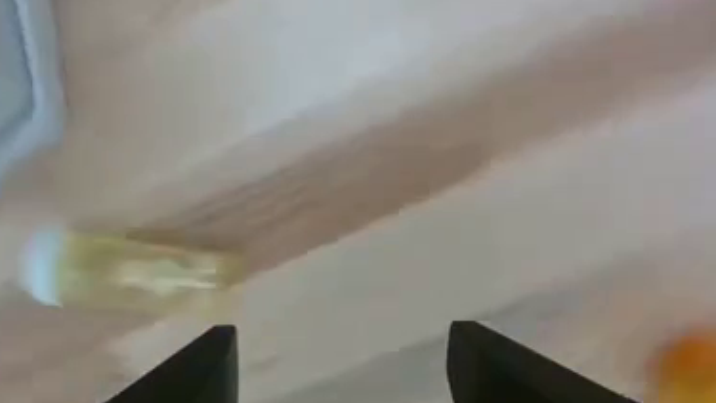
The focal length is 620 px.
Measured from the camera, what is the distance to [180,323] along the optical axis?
0.715 feet

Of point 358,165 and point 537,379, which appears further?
point 358,165

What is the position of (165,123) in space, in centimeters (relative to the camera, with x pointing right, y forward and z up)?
(-6.7, 21.0, 2.7)

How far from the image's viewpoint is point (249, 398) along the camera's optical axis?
0.221 m

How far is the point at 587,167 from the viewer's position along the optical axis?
0.702ft

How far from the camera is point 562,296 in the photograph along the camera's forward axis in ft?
0.717

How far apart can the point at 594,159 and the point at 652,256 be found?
3.8cm

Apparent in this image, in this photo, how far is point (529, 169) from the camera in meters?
0.214

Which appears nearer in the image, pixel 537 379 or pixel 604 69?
pixel 537 379

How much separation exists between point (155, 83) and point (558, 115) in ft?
0.441

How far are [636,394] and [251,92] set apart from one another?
16.9 cm

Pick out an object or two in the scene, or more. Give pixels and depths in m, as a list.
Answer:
- pale bottle (125,268): 0.215 m

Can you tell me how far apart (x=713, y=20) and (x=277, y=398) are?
189mm

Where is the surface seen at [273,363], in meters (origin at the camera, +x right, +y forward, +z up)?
(-0.031, 0.220, -0.059)

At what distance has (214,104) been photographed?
210 mm

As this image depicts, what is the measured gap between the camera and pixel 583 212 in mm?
216

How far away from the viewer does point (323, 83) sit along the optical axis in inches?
8.25
